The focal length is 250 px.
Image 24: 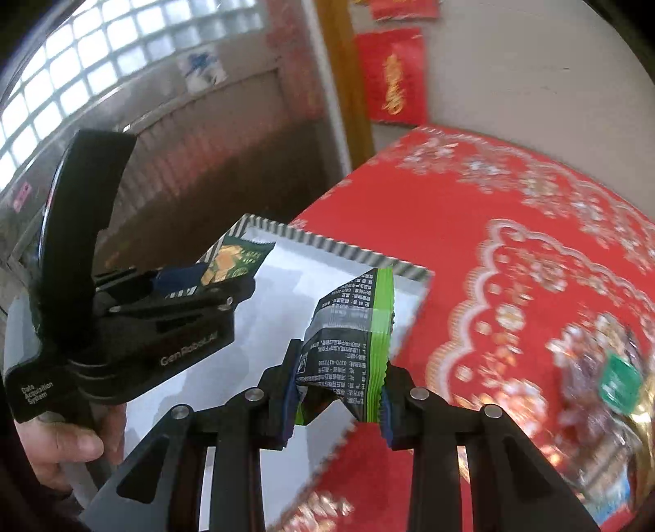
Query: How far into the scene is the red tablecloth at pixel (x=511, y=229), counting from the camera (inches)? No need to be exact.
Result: Around 10 inches
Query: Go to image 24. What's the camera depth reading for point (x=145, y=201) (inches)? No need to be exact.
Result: Around 12 inches
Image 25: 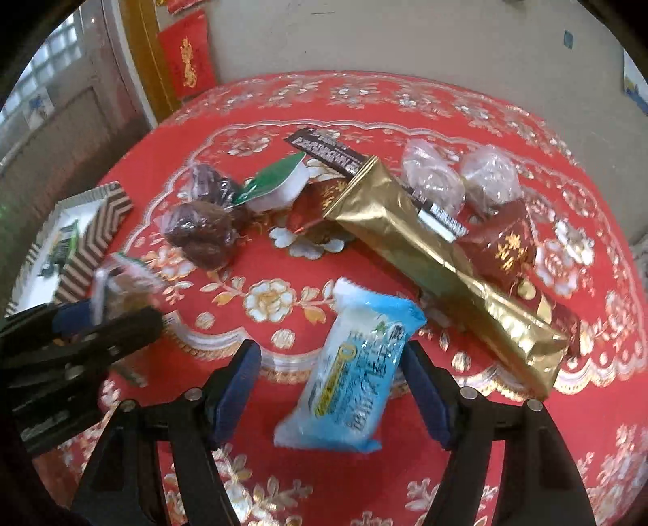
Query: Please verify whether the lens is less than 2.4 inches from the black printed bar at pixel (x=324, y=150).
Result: No
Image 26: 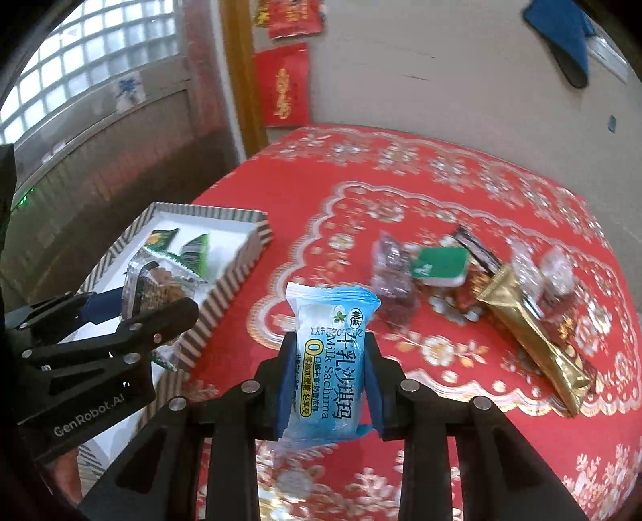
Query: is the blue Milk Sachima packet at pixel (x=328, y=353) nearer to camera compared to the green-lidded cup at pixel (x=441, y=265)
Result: Yes
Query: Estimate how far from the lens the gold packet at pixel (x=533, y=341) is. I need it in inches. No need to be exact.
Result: Around 6 inches
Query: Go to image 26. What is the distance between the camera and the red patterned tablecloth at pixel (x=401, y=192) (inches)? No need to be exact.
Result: Around 13 inches
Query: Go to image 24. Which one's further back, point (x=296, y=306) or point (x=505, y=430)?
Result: Point (x=296, y=306)
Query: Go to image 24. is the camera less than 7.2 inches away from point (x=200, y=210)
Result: No
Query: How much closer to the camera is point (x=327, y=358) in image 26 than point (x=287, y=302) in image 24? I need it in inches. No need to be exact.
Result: 5 inches
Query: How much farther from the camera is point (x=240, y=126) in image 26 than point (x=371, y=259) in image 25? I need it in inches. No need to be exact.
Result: 18 inches
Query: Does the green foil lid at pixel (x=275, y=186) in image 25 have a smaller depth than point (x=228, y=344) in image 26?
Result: Yes
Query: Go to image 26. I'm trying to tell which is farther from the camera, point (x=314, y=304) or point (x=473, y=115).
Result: Point (x=473, y=115)
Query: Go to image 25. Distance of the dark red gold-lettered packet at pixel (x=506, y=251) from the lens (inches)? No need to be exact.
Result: Around 5 inches
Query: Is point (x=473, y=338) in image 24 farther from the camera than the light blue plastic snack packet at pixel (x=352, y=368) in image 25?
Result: Yes
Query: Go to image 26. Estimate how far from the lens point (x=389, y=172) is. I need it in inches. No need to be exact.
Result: Around 15 inches
